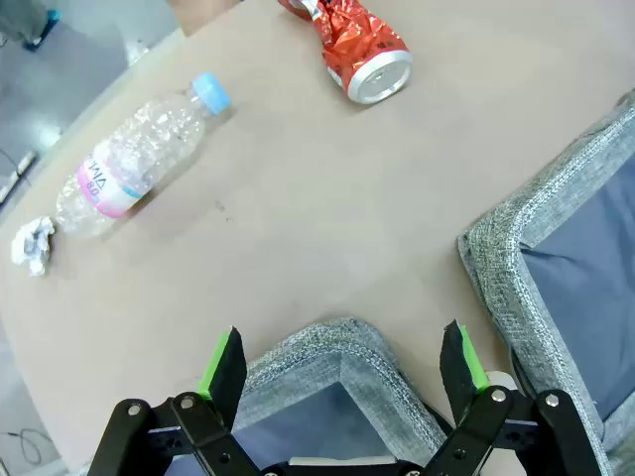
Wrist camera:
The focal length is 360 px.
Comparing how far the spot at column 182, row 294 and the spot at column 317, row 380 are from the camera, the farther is the spot at column 182, row 294.
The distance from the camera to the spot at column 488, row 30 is 24.4 cm.
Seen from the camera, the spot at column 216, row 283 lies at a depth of 25.7 cm.
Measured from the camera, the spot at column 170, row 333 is 26.0 cm away.
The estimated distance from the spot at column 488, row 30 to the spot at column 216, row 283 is 30.5 cm.
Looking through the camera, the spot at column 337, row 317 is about 24.0 cm away.
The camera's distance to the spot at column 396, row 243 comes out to 23.9 cm.
